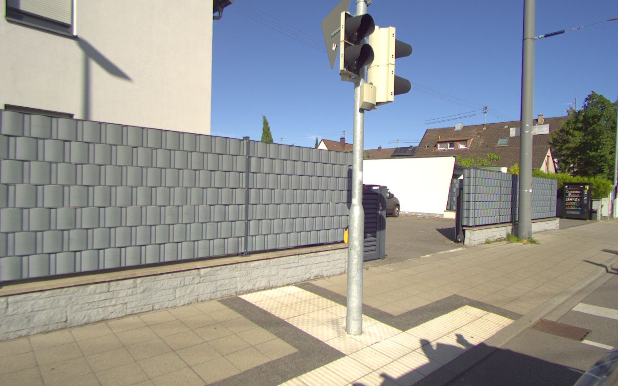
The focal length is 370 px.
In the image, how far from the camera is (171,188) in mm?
4054

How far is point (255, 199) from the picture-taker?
4811 mm

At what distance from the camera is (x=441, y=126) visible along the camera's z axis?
5600cm

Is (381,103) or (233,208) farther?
(233,208)

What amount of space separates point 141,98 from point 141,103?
0.35 ft

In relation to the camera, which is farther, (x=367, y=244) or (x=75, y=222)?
(x=367, y=244)

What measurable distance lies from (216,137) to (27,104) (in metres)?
5.19

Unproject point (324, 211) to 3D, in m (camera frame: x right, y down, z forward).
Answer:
(0.23, 0.28, 5.66)

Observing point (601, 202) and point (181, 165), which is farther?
point (601, 202)

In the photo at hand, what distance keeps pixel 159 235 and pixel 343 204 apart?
2.98 metres

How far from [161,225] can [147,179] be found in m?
0.51

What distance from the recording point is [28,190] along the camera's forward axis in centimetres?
318

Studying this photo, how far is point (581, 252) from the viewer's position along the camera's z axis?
8799 millimetres

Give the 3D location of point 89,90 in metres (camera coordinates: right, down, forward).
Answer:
(-4.75, -2.13, 7.84)

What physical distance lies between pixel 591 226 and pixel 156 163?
59.9 feet

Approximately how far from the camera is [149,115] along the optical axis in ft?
28.9

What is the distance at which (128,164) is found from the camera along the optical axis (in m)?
3.71

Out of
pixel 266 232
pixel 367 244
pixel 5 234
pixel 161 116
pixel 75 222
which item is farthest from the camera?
pixel 161 116

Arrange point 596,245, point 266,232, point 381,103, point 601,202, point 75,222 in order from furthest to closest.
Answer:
point 601,202 → point 596,245 → point 266,232 → point 381,103 → point 75,222

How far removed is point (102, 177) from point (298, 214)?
8.49 ft

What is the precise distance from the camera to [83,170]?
344cm

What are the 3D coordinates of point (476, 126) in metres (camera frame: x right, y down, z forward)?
(23.55, -9.09, 52.20)

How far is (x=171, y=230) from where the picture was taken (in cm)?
403
